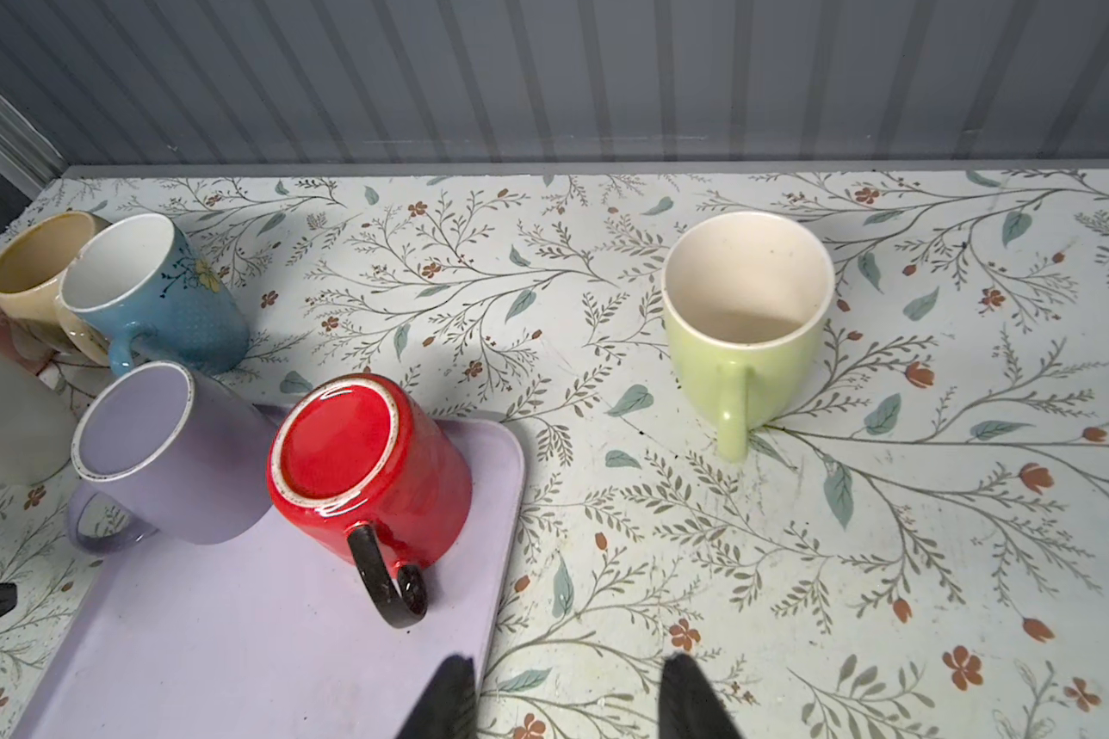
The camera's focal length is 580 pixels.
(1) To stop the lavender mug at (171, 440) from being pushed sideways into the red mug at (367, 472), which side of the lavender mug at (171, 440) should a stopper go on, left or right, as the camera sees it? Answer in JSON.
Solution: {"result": "right"}
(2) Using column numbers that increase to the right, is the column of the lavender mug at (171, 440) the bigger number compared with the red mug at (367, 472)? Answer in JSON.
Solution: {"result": "no"}
